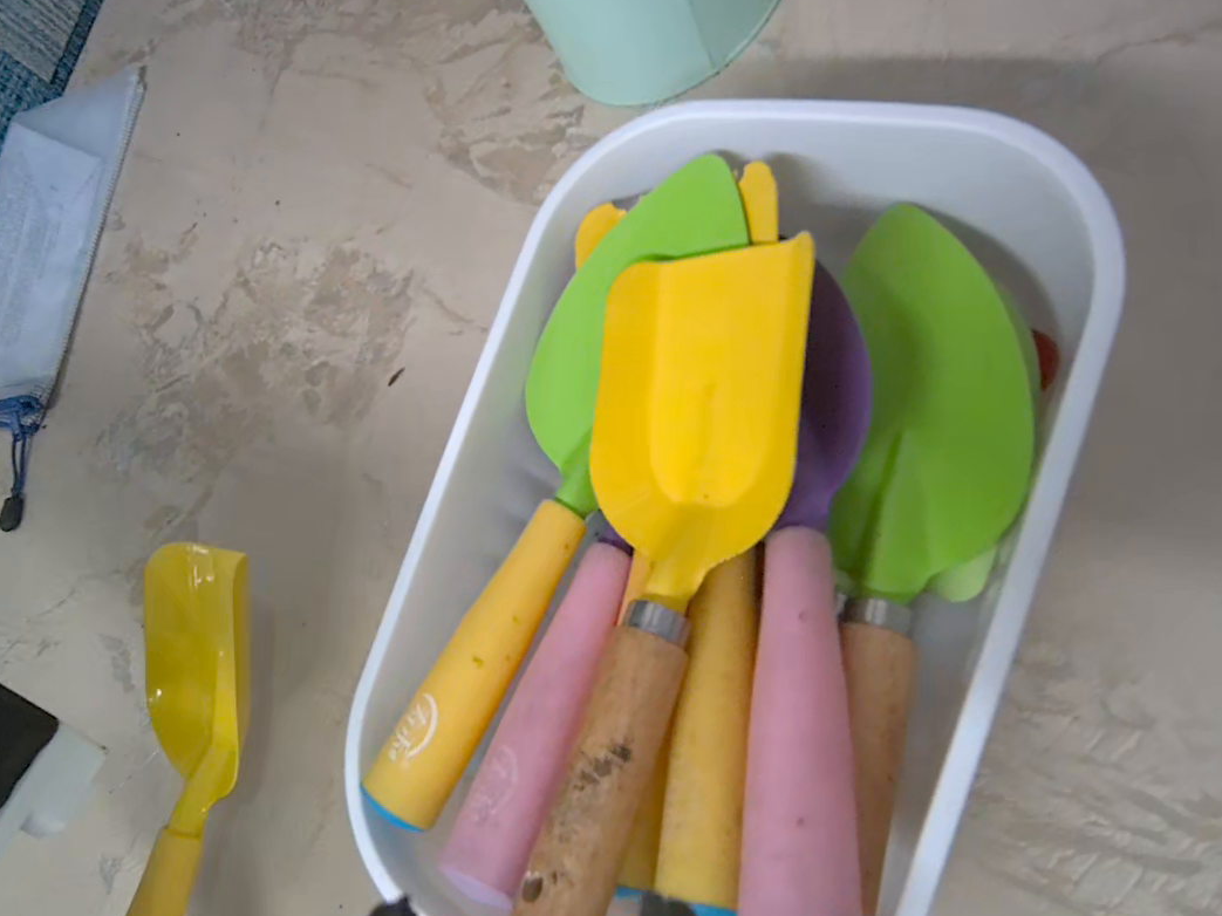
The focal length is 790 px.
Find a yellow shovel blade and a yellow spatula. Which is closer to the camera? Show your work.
Yellow shovel blade: pixel (704, 318), depth ≈ 23.7 cm
Yellow spatula: pixel (197, 581), depth ≈ 31.9 cm
Comparison: 23.7 < 31.9
Answer: yellow shovel blade
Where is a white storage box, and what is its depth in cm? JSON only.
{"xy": [994, 176], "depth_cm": 21.2}
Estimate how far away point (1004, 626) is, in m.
0.176
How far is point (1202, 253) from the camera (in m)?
0.234
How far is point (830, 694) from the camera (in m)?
0.189
